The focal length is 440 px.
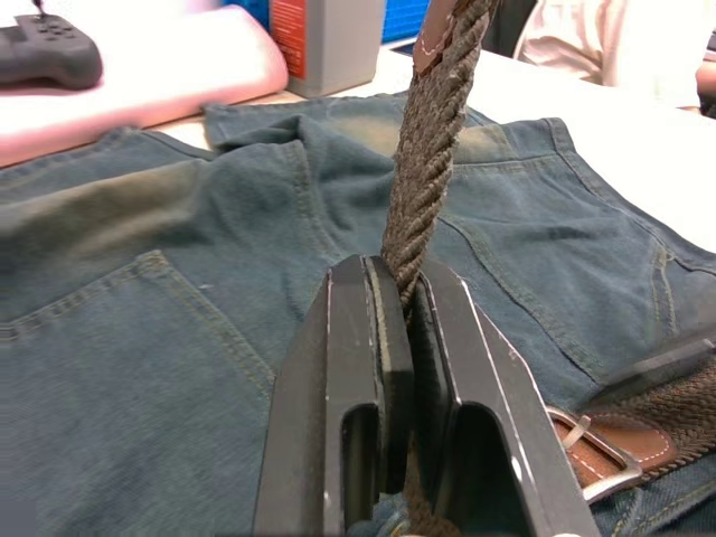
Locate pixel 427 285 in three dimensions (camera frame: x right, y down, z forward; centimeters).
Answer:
(1.2, 0.3, 7.5)

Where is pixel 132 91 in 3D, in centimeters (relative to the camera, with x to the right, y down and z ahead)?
(-20.0, -15.6, 39.3)

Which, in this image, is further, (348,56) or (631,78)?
(631,78)

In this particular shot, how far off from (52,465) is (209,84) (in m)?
0.376

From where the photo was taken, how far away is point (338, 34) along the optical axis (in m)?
0.474

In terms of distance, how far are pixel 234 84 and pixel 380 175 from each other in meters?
0.221

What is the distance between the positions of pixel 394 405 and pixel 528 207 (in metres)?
0.330

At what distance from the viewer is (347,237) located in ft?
0.994

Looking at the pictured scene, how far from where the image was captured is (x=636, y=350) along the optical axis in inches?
9.29

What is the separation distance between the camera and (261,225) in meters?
0.295

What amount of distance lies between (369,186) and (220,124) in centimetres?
16.9

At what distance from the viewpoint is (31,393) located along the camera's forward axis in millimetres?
187

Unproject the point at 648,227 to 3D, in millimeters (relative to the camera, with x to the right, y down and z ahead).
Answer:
(234, -31, 352)

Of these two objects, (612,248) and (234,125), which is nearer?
(612,248)

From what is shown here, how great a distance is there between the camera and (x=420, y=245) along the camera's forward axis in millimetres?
75

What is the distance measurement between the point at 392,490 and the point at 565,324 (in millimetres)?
220

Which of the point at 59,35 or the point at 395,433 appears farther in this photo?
the point at 59,35

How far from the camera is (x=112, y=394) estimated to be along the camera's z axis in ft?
0.631

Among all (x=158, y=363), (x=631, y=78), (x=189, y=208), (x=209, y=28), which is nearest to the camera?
(x=158, y=363)

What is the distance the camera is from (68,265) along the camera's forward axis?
0.238m

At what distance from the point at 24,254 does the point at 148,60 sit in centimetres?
25.9

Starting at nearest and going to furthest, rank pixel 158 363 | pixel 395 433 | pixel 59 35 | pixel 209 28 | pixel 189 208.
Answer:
pixel 395 433 < pixel 158 363 < pixel 189 208 < pixel 59 35 < pixel 209 28

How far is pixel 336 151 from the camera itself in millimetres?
331
